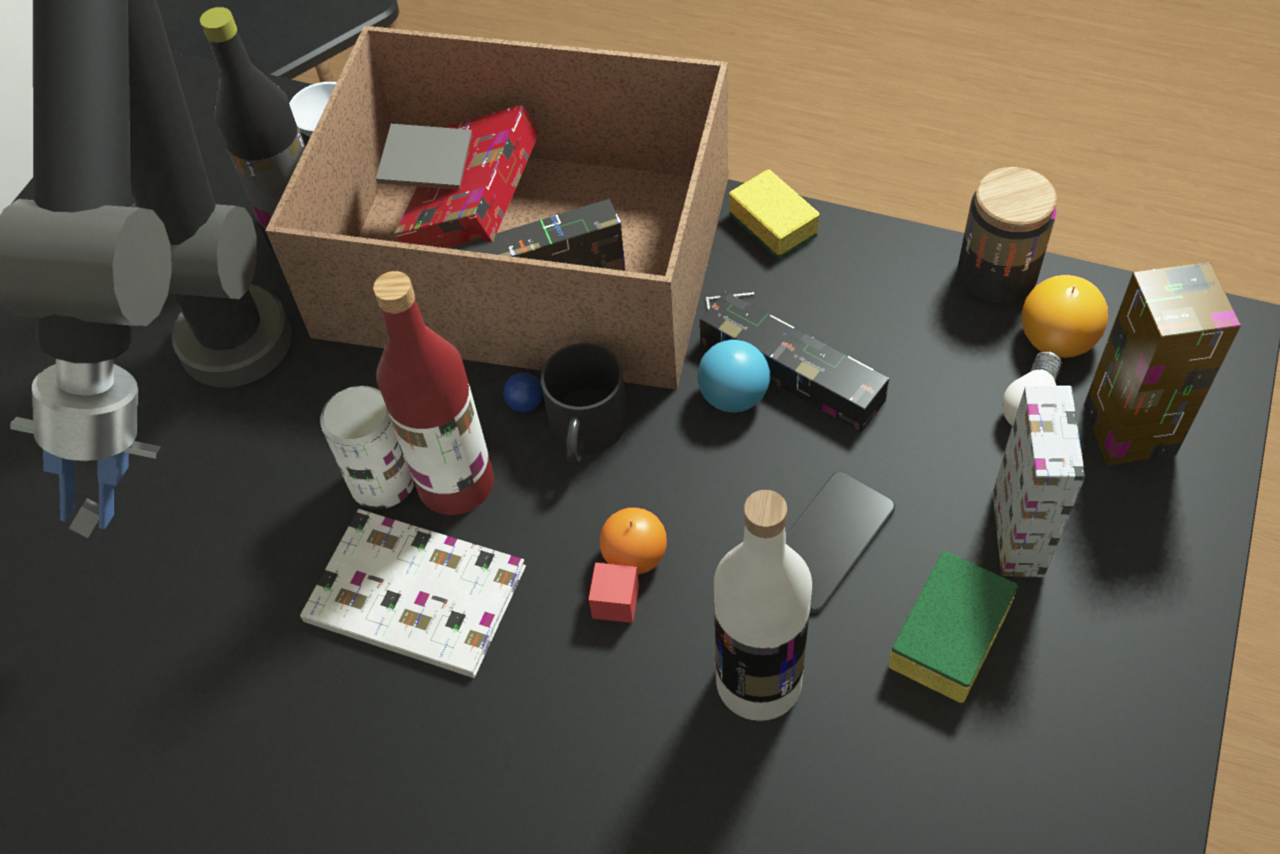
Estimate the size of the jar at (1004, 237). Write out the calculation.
True span ~ 14.1 cm
Endpoints: (987, 300), (1024, 168)
Span in pixels = sqrt((1024 - 987)**2 + (300 - 168)**2) = 137 px
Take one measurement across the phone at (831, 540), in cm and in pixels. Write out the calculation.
True span ~ 6.9 cm
Endpoints: (799, 517), (858, 560)
Span in pixels = sqrt((858 - 799)**2 + (560 - 517)**2) = 73 px
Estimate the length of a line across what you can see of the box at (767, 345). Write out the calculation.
True span ~ 20.2 cm
Endpoints: (706, 312), (880, 407)
Span in pixels = sqrt((880 - 706)**2 + (407 - 312)**2) = 198 px
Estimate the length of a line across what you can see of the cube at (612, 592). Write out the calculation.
True span ~ 4.9 cm
Endpoints: (610, 619), (616, 565)
Span in pixels = sqrt((616 - 610)**2 + (619 - 565)**2) = 54 px
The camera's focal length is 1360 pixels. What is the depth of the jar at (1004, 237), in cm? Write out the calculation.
Distance from the camera = focal length * true span / span in pixels = 1360 * 14.1 / 137 = 140.0 cm
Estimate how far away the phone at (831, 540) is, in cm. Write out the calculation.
Distance from the camera = focal length * true span / span in pixels = 1360 * 6.9 / 73 = 128.5 cm
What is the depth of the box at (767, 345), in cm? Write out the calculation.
Distance from the camera = focal length * true span / span in pixels = 1360 * 20.2 / 198 = 138.7 cm
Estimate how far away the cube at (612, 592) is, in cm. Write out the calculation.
Distance from the camera = focal length * true span / span in pixels = 1360 * 4.9 / 54 = 123.4 cm
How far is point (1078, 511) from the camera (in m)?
1.285
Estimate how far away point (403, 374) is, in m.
1.152
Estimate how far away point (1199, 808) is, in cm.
112.3
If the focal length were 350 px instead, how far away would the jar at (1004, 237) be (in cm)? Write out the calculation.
Distance from the camera = focal length * true span / span in pixels = 350 * 14.1 / 137 = 36.0 cm
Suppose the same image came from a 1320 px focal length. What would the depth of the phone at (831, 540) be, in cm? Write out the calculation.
Distance from the camera = focal length * true span / span in pixels = 1320 * 6.9 / 73 = 124.8 cm
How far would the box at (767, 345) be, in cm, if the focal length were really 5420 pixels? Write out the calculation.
Distance from the camera = focal length * true span / span in pixels = 5420 * 20.2 / 198 = 552.9 cm
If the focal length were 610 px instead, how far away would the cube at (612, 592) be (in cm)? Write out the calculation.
Distance from the camera = focal length * true span / span in pixels = 610 * 4.9 / 54 = 55.4 cm
